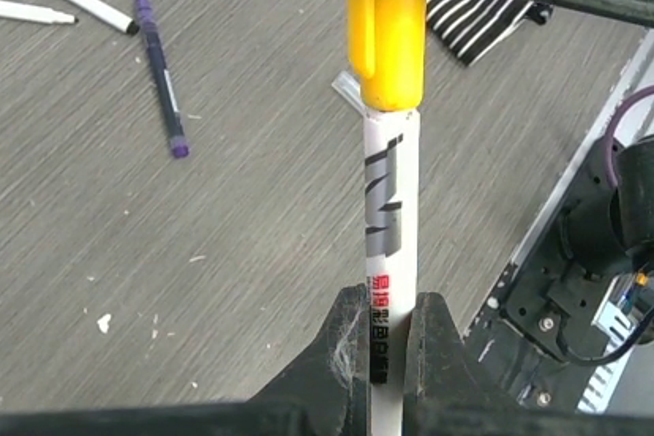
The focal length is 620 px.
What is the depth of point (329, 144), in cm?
44.0
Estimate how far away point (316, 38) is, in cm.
45.7
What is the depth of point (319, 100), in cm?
44.6
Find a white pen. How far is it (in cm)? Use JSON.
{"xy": [116, 19], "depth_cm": 39.4}
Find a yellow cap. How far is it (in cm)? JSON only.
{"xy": [386, 0], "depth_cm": 9.6}
